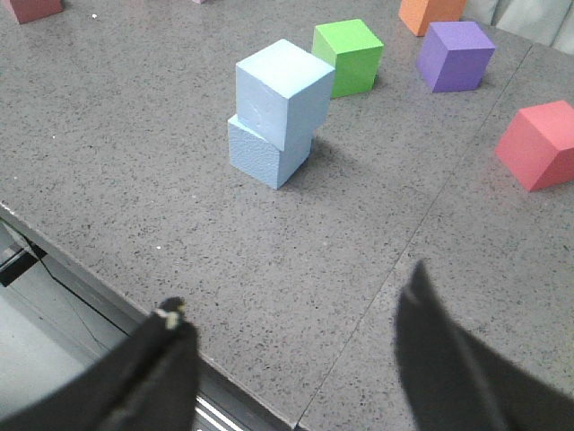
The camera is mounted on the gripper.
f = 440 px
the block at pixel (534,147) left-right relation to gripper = right
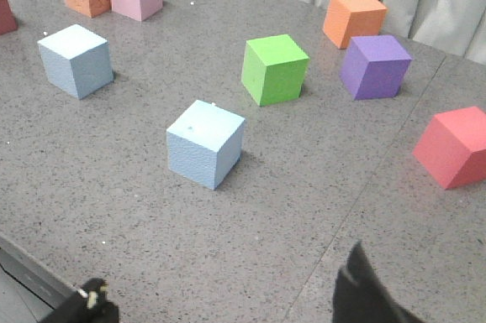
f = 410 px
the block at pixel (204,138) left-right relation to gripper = left
